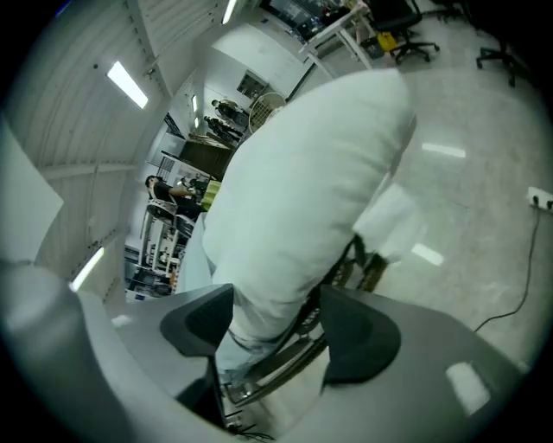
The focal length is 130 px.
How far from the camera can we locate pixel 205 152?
5559 mm

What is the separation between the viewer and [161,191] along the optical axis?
4.584 feet

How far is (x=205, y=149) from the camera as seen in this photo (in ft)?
18.370

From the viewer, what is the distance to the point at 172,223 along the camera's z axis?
1.555 metres

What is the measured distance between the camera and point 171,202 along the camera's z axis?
4.841ft

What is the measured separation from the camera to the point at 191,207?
1.581 metres

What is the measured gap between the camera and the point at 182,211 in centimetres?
151.5

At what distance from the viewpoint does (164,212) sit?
1.423m

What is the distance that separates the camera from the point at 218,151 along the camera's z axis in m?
5.349
